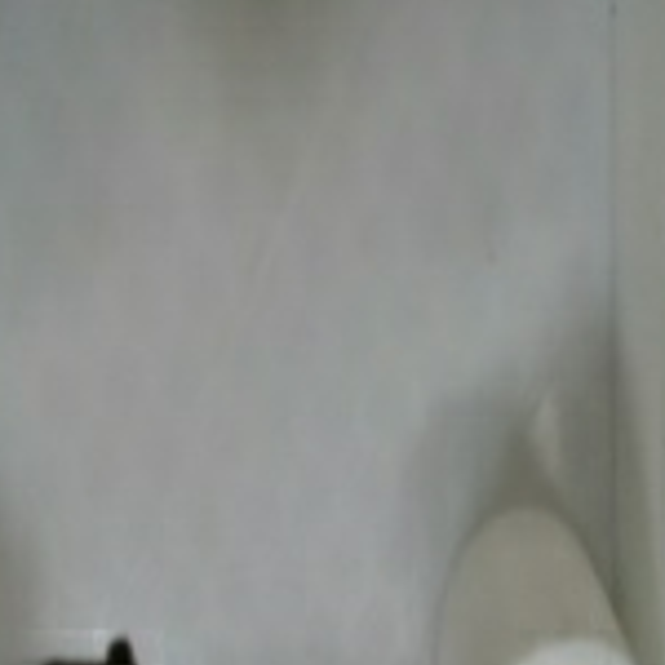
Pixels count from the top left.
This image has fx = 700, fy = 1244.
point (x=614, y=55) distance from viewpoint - 0.12 metres.
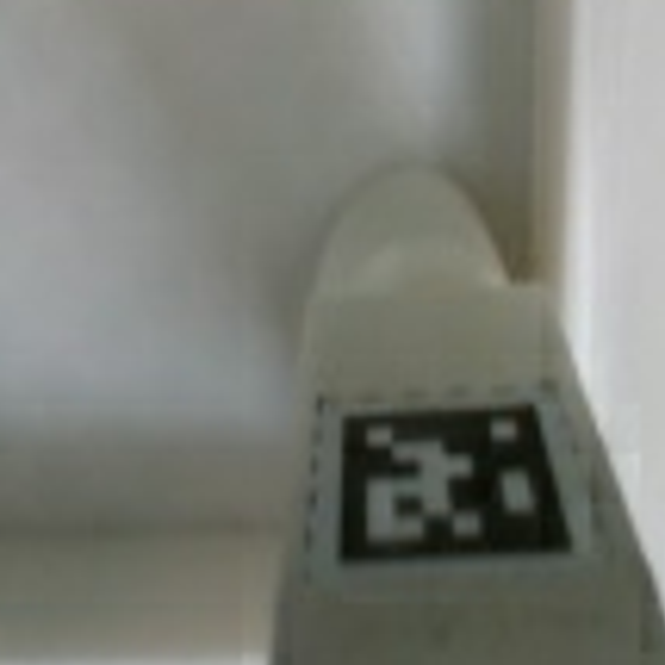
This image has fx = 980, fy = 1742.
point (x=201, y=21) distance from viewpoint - 0.15 metres.
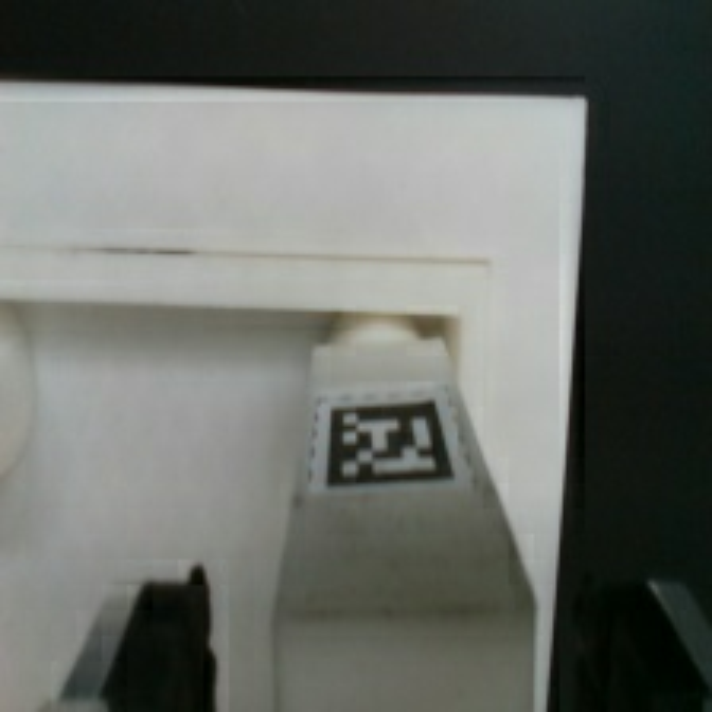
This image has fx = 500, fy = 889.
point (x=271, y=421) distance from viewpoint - 0.15 metres.
